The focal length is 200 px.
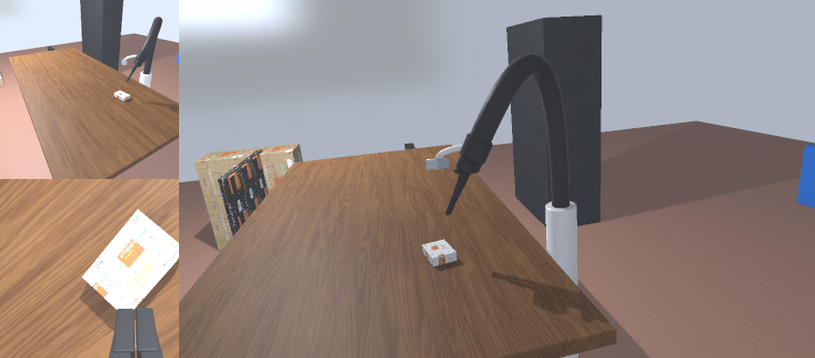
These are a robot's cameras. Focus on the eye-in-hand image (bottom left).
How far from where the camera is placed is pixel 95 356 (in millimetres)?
222

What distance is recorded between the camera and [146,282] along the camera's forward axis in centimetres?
17.6

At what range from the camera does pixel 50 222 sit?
9.36 inches

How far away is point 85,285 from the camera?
0.224 metres

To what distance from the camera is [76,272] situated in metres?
0.228

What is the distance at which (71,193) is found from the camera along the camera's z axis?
0.227 meters

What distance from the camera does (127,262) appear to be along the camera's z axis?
183mm

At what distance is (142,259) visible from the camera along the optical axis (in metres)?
0.177
